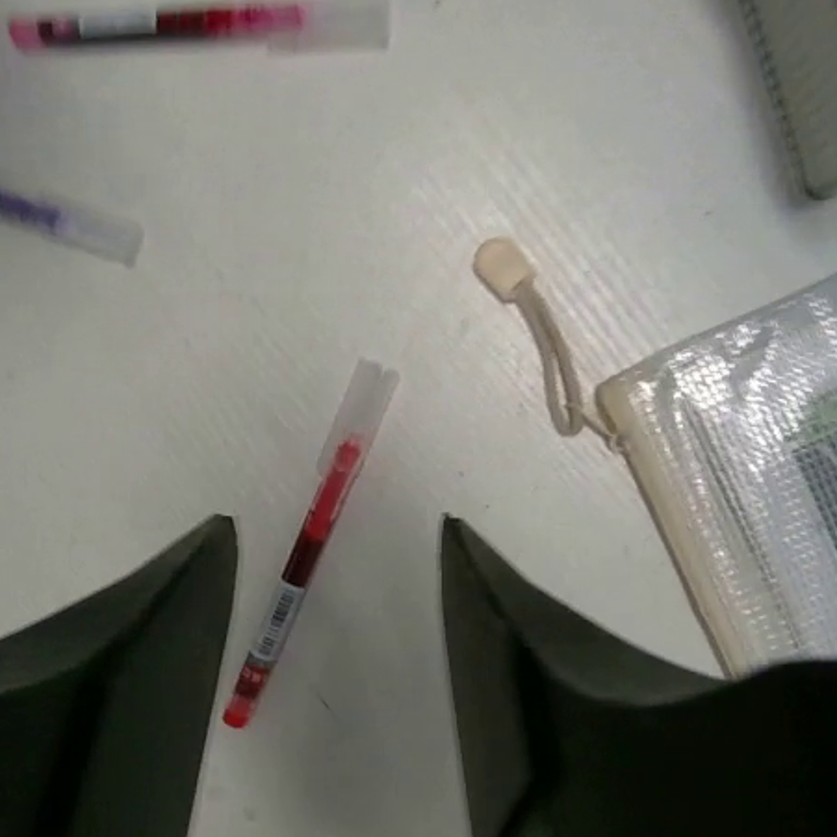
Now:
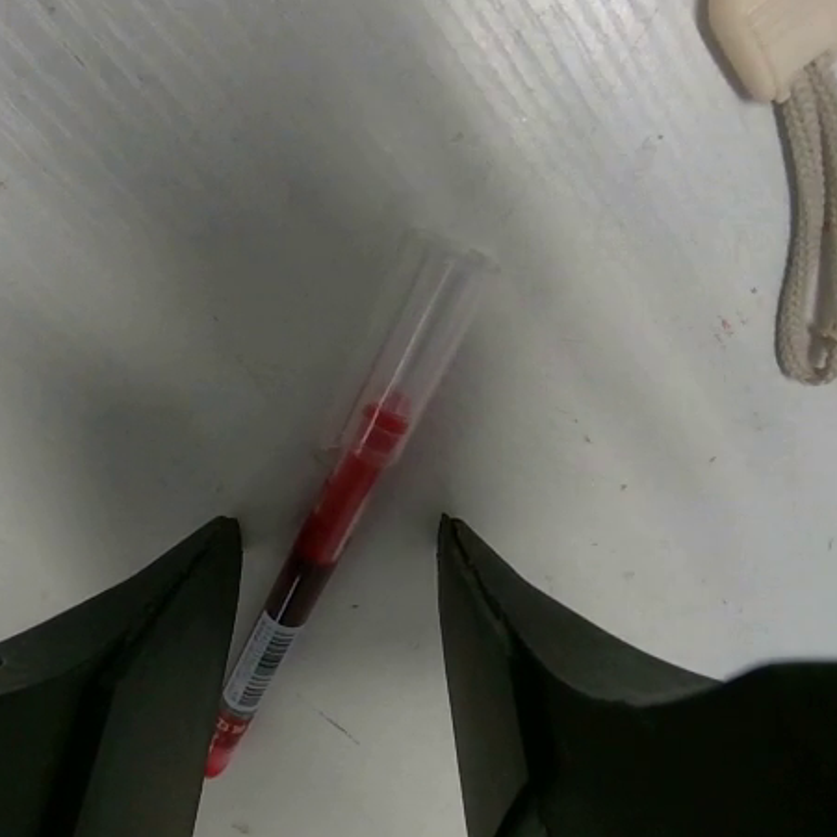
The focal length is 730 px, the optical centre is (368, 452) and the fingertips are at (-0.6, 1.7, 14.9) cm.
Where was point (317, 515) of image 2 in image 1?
[315, 507]
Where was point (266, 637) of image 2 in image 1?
[279, 593]
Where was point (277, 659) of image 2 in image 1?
[285, 613]
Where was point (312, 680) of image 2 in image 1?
[305, 649]
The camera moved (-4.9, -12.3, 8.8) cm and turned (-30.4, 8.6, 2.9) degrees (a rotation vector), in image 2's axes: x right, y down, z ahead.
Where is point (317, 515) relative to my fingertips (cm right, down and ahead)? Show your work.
In image 1: (315, 507)
Lens distortion: small
With the camera's turn undone = (315, 507) rotated by (30.4, -8.6, -2.9) degrees = (180, 96)
Disparity in y = 96 - 515 = -419 px
Pixels from centre = 96 - 452 = -356 px
Depth = (focal length · move down - pixels from centre · move ahead) / disparity = (730 · (-12.3) - (-356) · 8.8) / (-419) = (-8979 - (-3132.8)) / (-419) = -5846.2 / (-419) = 14.0 cm
Right of the camera = (x - centre x) · depth / focal length = (317 - 368) · 14.0 / 730 = -1.0 cm
Down from the camera = (y - centre y) · depth / focal length = (515 - 452) · 14.0 / 730 = 1.2 cm
Offset = (right, down, depth) - fingertips = (-1.0, 1.2, 14.0) - (-0.6, 1.7, 14.9) = (-0.4, -0.5, -0.9) cm
Is that point where the fingertips would close? maybe
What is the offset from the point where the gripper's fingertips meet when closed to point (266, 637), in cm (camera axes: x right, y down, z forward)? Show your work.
In image 1: (279, 593)
Lens distortion: small
With the camera's turn undone = (279, 593) rotated by (30.4, -8.6, -2.9) degrees = (154, 199)
Disparity in y = 199 - 637 = -438 px
Pixels from centre = 199 - 452 = -253 px
Depth = (focal length · move down - pixels from centre · move ahead) / disparity = (730 · (-12.3) - (-253) · 8.8) / (-438) = (-8979 - (-2226.4)) / (-438) = -6752.6 / (-438) = 15.4 cm
Right of the camera = (x - centre x) · depth / focal length = (266 - 368) · 15.4 / 730 = -2.2 cm
Down from the camera = (y - centre y) · depth / focal length = (637 - 452) · 15.4 / 730 = 3.9 cm
Offset = (right, down, depth) - fingertips = (-2.2, 3.9, 15.4) - (-0.6, 1.7, 14.9) = (-1.6, 2.2, 0.5) cm
Is that point where the fingertips would close? maybe
